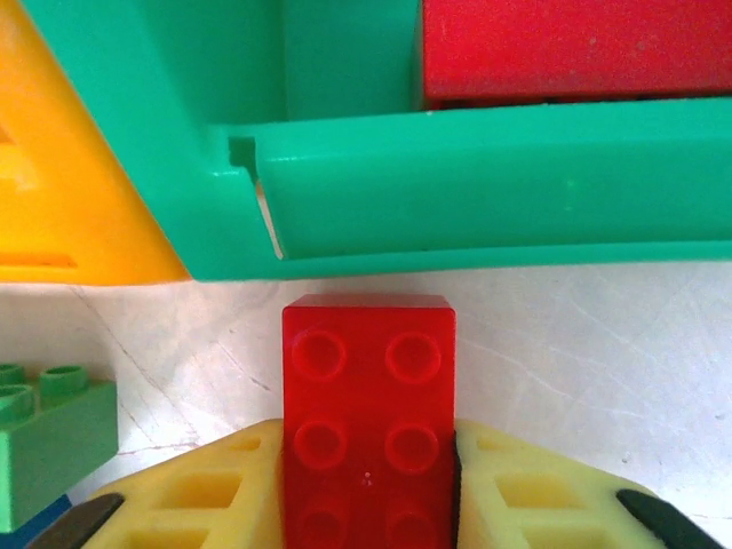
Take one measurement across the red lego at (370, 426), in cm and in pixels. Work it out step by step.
True span: about 3.1 cm
Edge pixels: (284, 426), (453, 426)
Span in pixels = 453 - 284 = 169 px
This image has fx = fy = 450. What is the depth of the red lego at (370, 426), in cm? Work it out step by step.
Distance = focal length * true span / span in pixels = 450 * 3.1 / 169 = 8.3 cm
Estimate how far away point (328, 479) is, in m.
0.082
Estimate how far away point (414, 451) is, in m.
0.081
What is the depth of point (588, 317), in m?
0.102
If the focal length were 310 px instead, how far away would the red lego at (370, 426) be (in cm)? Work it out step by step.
Distance = focal length * true span / span in pixels = 310 * 3.1 / 169 = 5.7 cm
